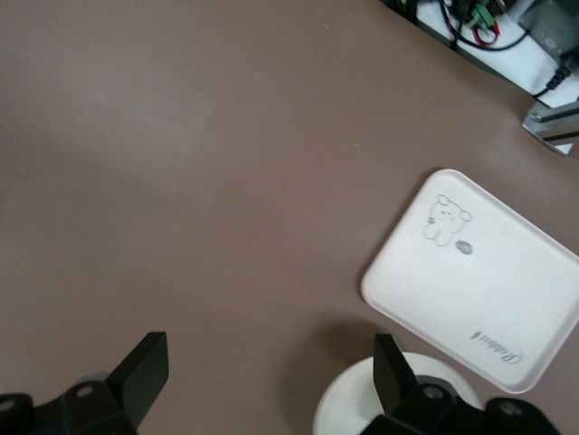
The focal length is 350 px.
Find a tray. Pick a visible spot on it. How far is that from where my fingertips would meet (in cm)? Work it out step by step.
Where the fingertips would meet: at (270, 354), depth: about 16.4 cm
Tray: at (465, 272), depth: about 49.6 cm
Ahead = object depth - fingertip depth = 49.6 - 16.4 = 33.2 cm
Right of the fingertips: about 25.7 cm
Down from the fingertips: about 1.0 cm
Straight-line distance = sqrt(ahead^2 + right^2 + down^2) = sqrt(33.2^2 + 25.7^2 + 1.0^2) = 42.0 cm
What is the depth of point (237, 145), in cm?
46.1
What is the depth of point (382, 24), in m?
0.466
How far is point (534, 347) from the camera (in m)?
0.516
